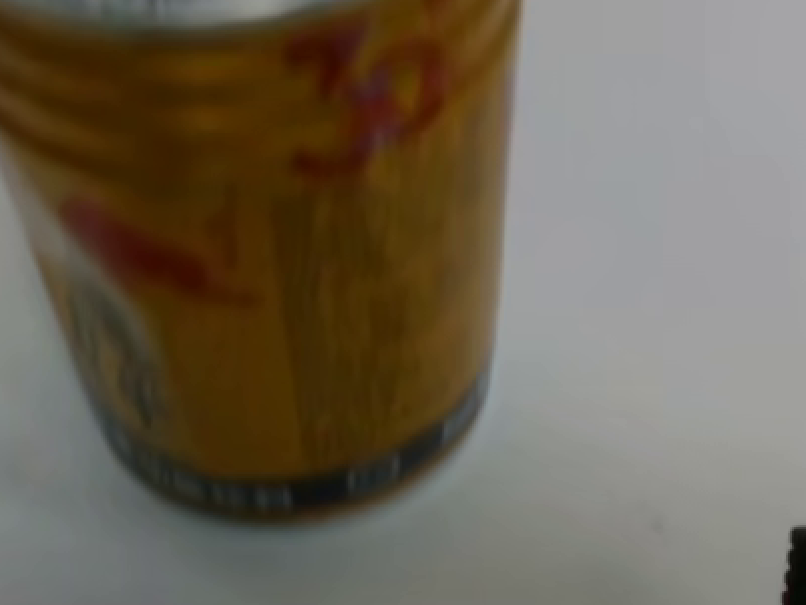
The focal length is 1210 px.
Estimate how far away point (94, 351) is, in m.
0.16
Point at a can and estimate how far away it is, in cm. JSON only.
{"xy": [247, 124], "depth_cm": 11.3}
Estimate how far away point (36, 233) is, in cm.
14.4
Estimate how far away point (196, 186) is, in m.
0.12
